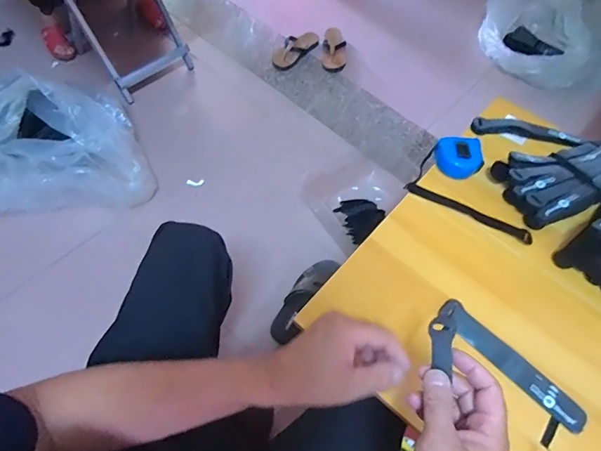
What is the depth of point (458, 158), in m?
0.63
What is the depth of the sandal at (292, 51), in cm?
154.4
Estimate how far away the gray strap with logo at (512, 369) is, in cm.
49.6
